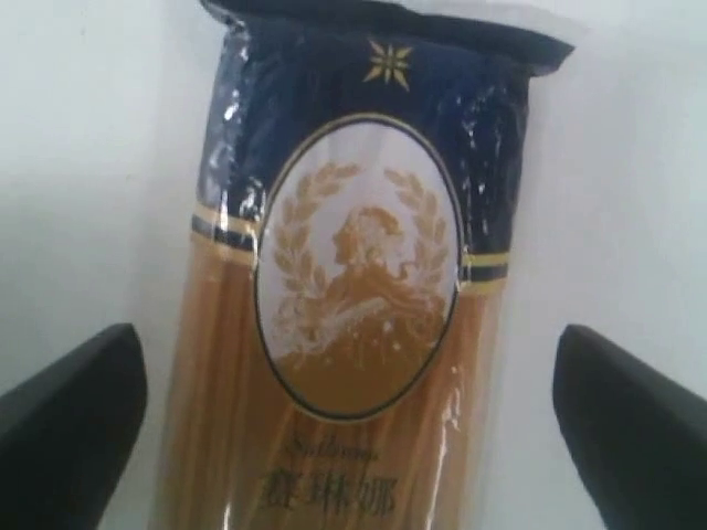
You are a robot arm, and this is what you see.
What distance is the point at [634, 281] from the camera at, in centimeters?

16.7

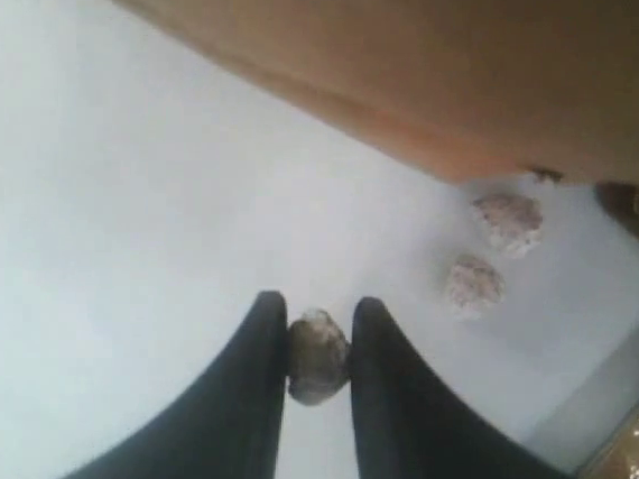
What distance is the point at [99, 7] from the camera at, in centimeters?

15.6

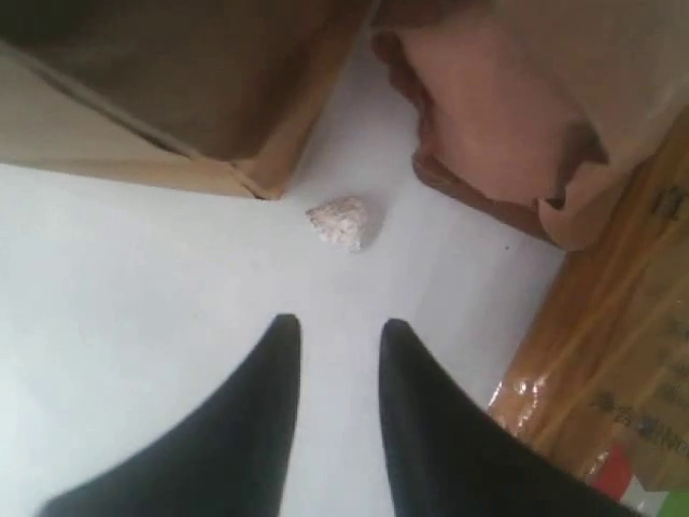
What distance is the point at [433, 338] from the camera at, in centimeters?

19.7

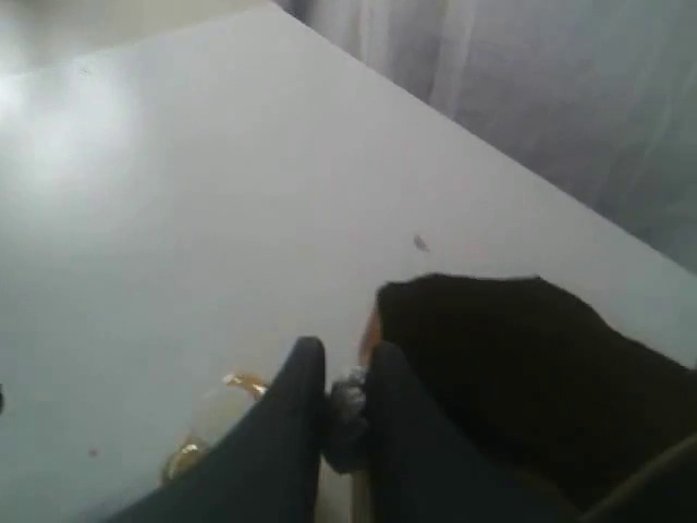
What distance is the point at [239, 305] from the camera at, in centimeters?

55.3

